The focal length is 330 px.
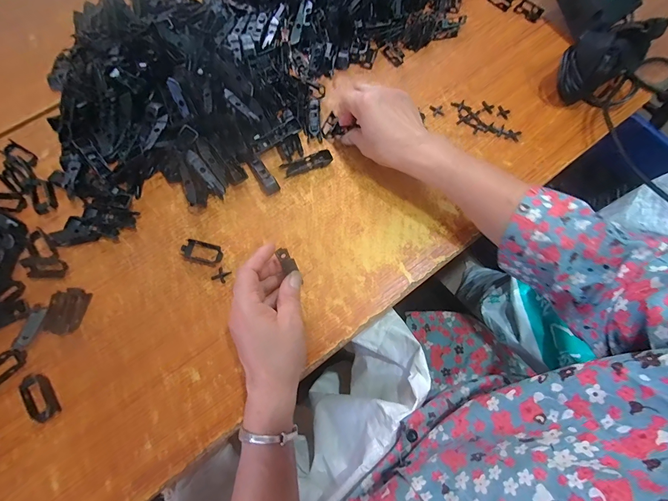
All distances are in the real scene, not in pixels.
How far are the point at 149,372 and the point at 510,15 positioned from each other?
0.71 metres

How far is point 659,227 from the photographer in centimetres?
49.2

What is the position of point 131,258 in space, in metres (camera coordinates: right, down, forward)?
(-0.248, 0.010, 0.404)

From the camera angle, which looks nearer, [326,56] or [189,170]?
[189,170]

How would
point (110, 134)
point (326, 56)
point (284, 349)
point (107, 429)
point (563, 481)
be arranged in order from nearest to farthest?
point (563, 481)
point (284, 349)
point (107, 429)
point (110, 134)
point (326, 56)

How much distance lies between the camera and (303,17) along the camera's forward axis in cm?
48.6

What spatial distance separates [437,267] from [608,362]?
182 millimetres

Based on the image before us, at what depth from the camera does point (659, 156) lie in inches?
32.67

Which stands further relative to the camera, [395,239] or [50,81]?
[50,81]

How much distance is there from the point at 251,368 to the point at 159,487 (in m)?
0.16

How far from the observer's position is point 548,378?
269 millimetres

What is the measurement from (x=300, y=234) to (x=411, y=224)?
138mm

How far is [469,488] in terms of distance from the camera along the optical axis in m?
0.23

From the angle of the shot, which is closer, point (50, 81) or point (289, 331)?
point (289, 331)

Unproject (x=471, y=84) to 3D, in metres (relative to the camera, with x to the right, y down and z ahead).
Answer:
(0.199, -0.239, 0.476)

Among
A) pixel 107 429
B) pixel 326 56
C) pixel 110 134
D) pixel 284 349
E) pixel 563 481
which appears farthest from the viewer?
pixel 326 56

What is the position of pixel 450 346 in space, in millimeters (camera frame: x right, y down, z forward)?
(158, 130, 449)

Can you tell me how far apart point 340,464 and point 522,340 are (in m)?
0.41

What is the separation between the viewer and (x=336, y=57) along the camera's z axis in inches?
19.03

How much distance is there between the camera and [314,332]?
37.0cm

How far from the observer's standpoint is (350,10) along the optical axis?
47.3 centimetres

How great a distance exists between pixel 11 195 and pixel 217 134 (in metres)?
0.28

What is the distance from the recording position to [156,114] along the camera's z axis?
1.390 ft
